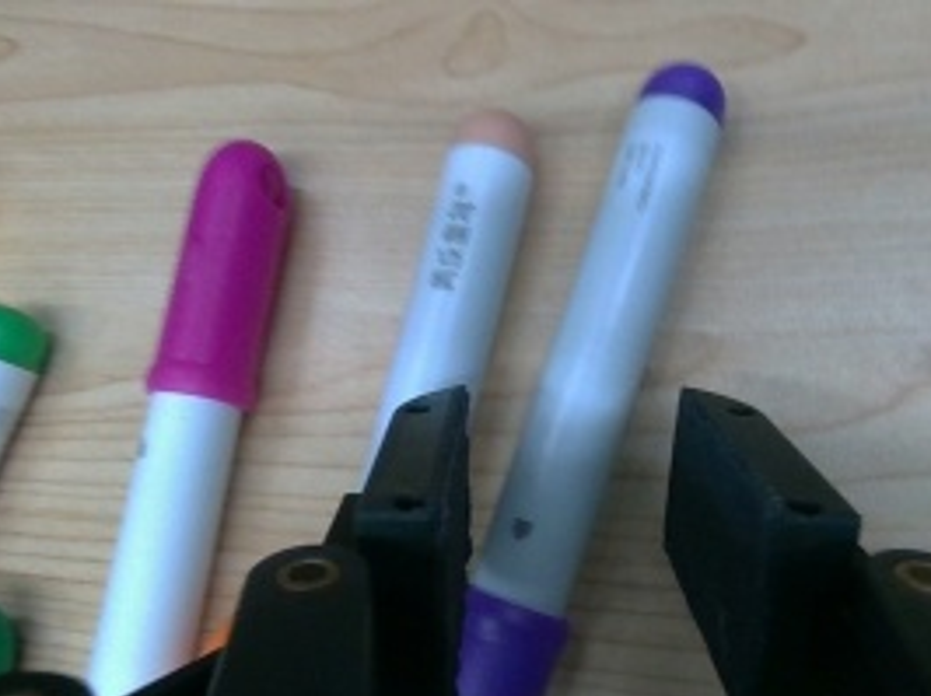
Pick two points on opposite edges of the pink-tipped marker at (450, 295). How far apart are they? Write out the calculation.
Real span ≈ 1.4 cm
Opposite edges: (413, 286), (498, 308)
Span in the image = sqrt((498 - 413)^2 + (308 - 286)^2) = 88 px
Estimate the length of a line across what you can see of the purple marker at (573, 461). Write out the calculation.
Real span ≈ 1.4 cm
Opposite edges: (518, 443), (608, 473)
Span in the image = sqrt((608 - 518)^2 + (473 - 443)^2) = 95 px
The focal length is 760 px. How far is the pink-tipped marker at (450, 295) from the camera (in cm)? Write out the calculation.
Distance from the camera = focal length * real span / span in the image = 760 * 1.4 / 88 = 12.1 cm
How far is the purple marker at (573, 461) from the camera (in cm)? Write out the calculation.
Distance from the camera = focal length * real span / span in the image = 760 * 1.4 / 95 = 11.2 cm
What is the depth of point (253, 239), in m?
0.129
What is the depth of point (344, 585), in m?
0.067
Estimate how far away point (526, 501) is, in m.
0.108
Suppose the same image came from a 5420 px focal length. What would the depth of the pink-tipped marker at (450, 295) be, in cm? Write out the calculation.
Distance from the camera = focal length * real span / span in the image = 5420 * 1.4 / 88 = 86.2 cm
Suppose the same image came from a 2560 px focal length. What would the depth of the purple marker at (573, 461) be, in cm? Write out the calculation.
Distance from the camera = focal length * real span / span in the image = 2560 * 1.4 / 95 = 37.7 cm
